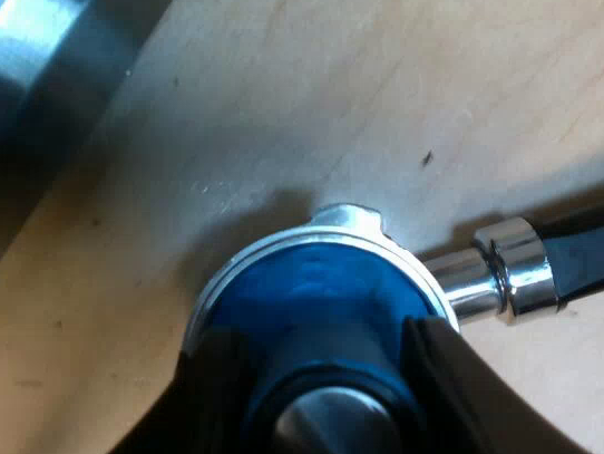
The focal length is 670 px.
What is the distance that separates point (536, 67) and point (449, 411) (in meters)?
0.103

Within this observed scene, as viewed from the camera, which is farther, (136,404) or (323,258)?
(136,404)

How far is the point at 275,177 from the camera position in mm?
155

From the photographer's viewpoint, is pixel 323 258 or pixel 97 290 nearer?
pixel 323 258

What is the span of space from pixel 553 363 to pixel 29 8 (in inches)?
5.53

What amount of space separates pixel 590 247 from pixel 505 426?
0.074 m

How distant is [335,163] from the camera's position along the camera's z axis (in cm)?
15.7

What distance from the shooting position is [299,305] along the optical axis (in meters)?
0.114

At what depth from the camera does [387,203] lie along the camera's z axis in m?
0.160

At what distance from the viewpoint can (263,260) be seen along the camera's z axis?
0.117 m

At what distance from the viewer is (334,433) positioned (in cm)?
8.0

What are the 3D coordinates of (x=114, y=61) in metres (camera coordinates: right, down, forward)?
(-0.040, -0.035, 0.144)

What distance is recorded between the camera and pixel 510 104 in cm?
16.2

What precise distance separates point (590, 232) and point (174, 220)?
0.295 feet

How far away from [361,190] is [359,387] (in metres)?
0.082

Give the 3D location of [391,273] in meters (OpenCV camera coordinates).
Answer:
(0.016, 0.008, 0.120)

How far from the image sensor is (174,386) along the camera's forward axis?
0.312 feet

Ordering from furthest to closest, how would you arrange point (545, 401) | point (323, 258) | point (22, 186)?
1. point (545, 401)
2. point (22, 186)
3. point (323, 258)

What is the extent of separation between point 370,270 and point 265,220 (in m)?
0.043

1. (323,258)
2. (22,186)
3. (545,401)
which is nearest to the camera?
(323,258)

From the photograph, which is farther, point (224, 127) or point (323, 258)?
point (224, 127)

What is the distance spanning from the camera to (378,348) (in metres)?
0.100

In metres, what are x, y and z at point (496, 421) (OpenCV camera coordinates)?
(0.024, 0.024, 0.084)
